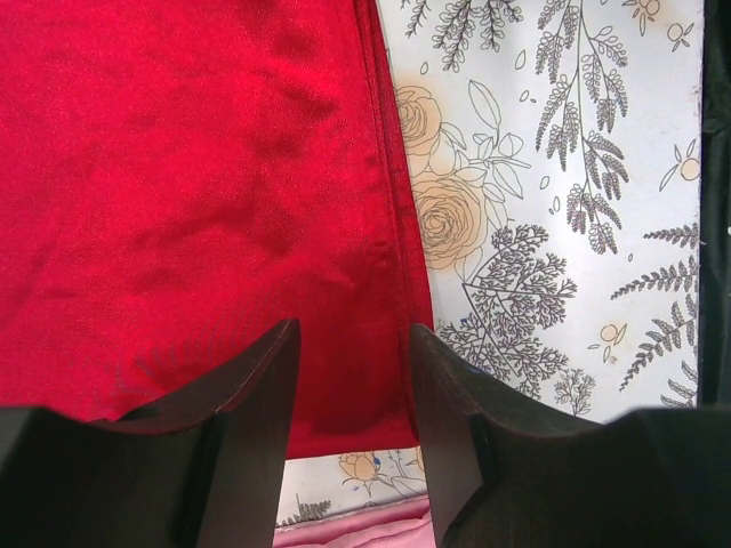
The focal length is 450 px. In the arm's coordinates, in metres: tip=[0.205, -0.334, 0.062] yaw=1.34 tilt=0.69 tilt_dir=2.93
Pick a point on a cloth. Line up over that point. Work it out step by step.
Cloth: at (203, 160)
Where the gripper would land: (355, 304)
Offset right in the image ≈ -0.060 m
Offset up in the image ≈ 0.059 m
Image right, in the arm's axes = (cos(yaw), sin(yaw)) = (cos(1.34), sin(1.34)) = (0.229, 0.973)
Image up, in the arm's axes = (-sin(yaw), cos(yaw)) = (-0.973, 0.229)
Move = offset right · image right + offset up · image up = -0.060 · (0.229, 0.973) + 0.059 · (-0.973, 0.229) = (-0.071, -0.045) m
Goal = tip + move = (0.205, -0.334) + (-0.071, -0.045) = (0.134, -0.379) m
Distance to move = √((-0.071)² + (-0.045)²) = 0.084 m
Lined up before moving (within 0.02 m)? 0.084 ≥ 0.02, so no
